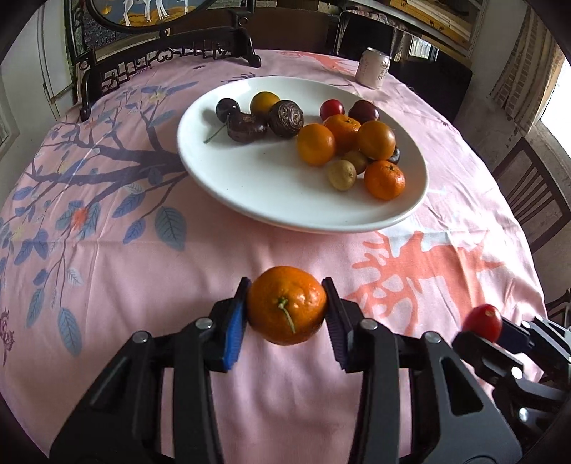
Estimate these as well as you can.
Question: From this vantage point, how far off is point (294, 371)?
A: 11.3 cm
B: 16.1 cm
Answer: A

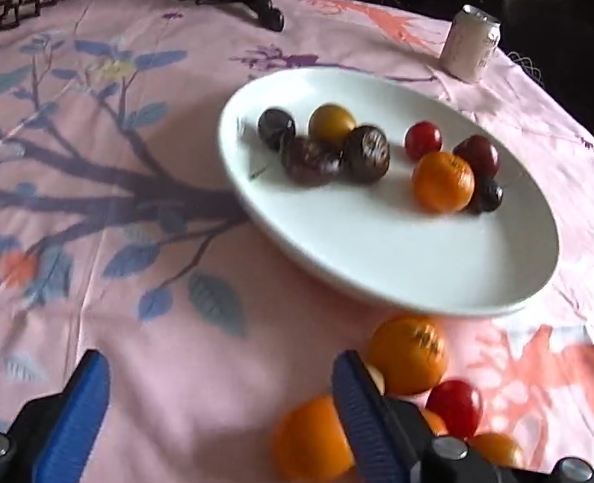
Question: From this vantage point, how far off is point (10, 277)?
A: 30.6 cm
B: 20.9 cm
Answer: B

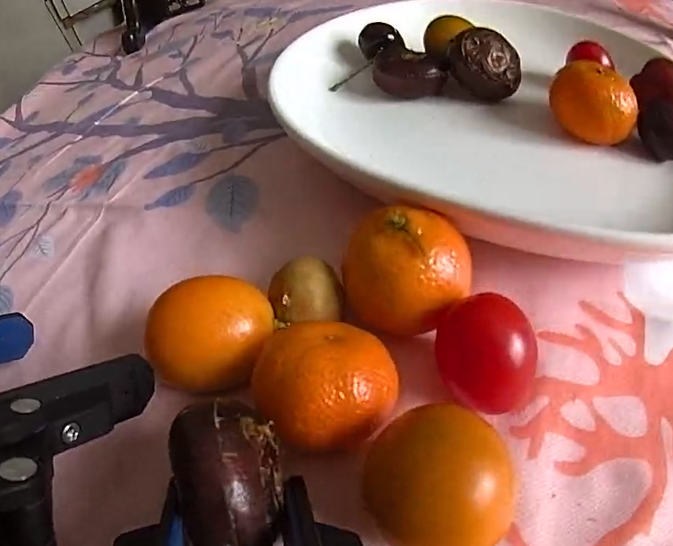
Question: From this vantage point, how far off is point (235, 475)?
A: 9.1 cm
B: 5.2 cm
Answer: A

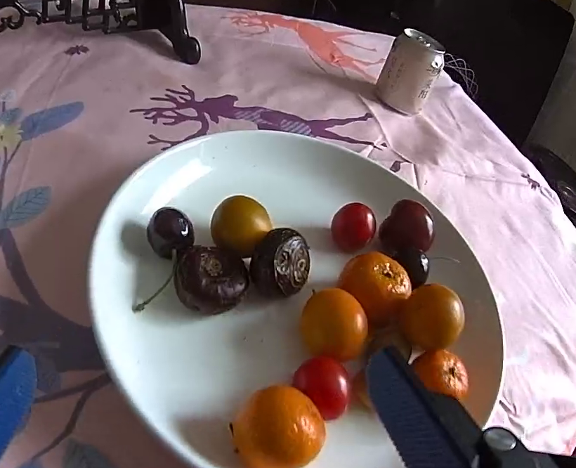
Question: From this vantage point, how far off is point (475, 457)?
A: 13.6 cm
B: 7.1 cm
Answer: B

